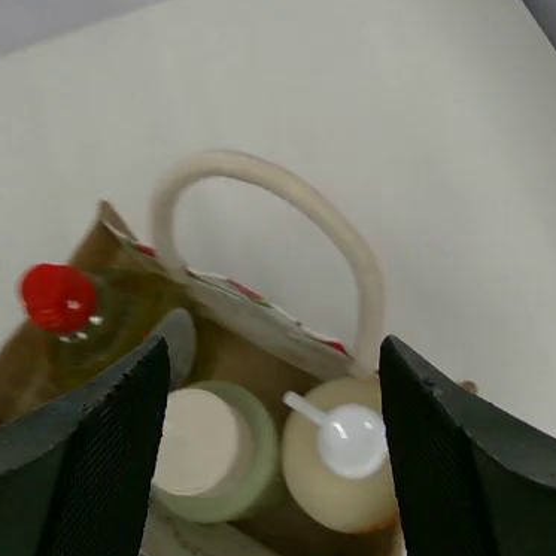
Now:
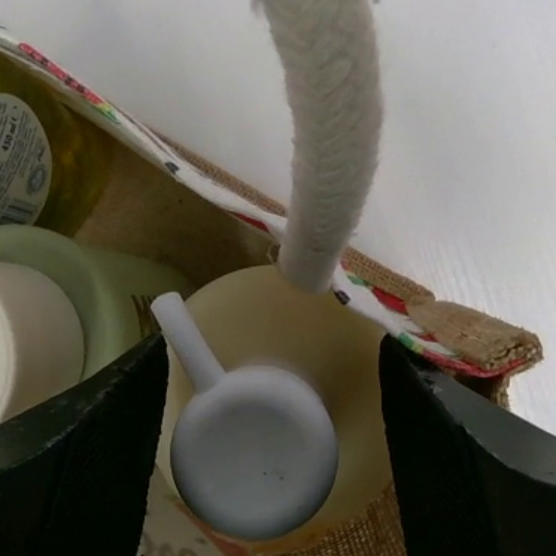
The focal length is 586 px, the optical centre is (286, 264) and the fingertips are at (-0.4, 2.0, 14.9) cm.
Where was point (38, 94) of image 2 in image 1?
[192, 307]
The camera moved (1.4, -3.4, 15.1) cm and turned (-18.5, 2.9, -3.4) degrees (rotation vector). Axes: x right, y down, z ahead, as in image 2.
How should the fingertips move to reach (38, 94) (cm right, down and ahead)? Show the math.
In image 1: (192, 307)
Lens distortion: small
With the camera's turn undone = (192, 307) rotated by (18.5, -2.9, 3.4) degrees = (161, 107)
Parallax in x = 161 - 38 = 123 px
Pixels from centre = 161 - 286 = -125 px
Depth = (focal length · move right - pixels from centre · move ahead) / parallax = (586 · 1.4 - (-125) · 15.1) / 123 = (820.4 - (-1887.5)) / 123 = 2707.9 / 123 = 22.0 cm
Right of the camera = (x - centre x) · depth / focal length = (38 - 286) · 22.0 / 586 = -9.3 cm
Down from the camera = (y - centre y) · depth / focal length = (94 - 264) · 22.0 / 586 = -6.4 cm
Offset = (right, down, depth) - fingertips = (-9.3, -6.4, 22.0) - (-0.4, 2.0, 14.9) = (-8.9, -8.4, 7.1) cm
Between the fingers? no
